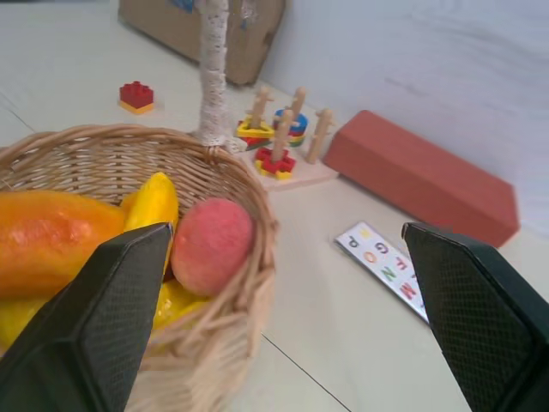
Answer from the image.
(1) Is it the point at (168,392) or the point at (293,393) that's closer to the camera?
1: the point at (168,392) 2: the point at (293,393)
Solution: 1
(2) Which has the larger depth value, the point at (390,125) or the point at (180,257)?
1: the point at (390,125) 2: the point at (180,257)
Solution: 1
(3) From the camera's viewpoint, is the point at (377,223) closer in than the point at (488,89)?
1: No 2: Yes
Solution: 2
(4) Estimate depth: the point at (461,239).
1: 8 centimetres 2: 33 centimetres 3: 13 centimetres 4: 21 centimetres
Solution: 1
